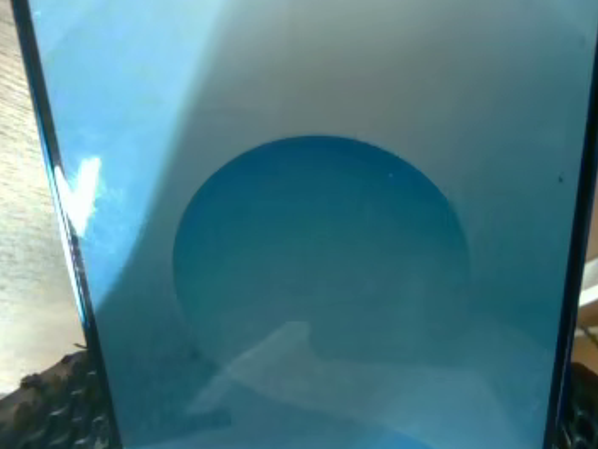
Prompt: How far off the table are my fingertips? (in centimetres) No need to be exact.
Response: 12 cm

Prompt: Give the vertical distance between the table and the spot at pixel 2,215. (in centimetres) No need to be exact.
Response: 0 cm

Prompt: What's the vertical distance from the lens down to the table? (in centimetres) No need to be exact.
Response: 14 cm

